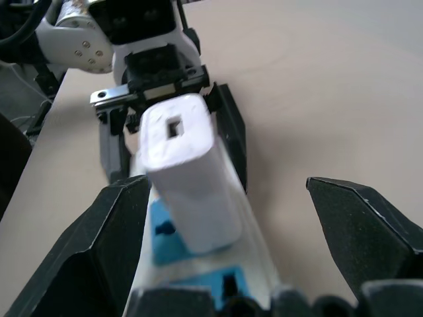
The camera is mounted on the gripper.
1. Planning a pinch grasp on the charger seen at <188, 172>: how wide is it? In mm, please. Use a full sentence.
From the image, the width of the charger seen at <188, 172> is estimated at 28 mm.
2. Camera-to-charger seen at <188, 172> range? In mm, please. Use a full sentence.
The distance between the lens and the charger seen at <188, 172> is 94 mm.
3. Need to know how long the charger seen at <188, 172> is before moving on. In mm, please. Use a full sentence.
End to end, the charger seen at <188, 172> spans about 70 mm.
